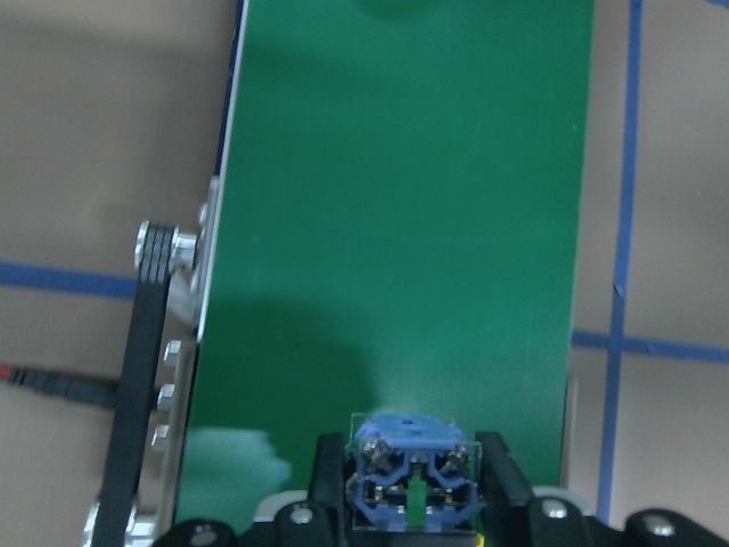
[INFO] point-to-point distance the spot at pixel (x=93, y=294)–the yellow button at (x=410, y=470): 0.173 meters
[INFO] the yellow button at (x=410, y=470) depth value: 0.133 meters
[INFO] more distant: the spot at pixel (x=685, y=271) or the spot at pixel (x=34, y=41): The spot at pixel (x=685, y=271)
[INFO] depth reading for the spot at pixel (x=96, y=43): 0.241 meters
